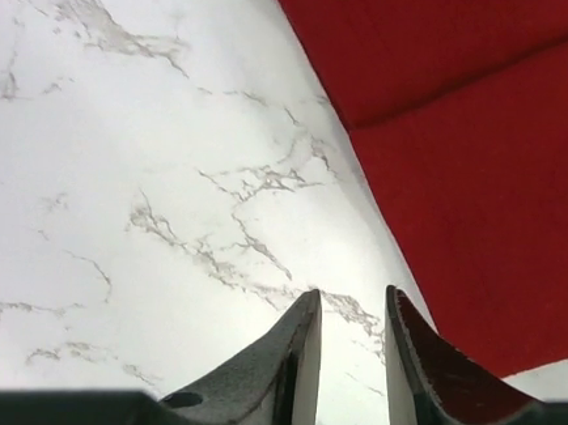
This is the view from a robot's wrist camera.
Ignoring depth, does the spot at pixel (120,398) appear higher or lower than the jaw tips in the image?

lower

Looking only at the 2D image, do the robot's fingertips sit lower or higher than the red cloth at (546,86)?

lower

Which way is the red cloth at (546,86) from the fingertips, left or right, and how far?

right: 6.9 centimeters

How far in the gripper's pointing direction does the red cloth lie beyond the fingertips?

7.6 centimeters

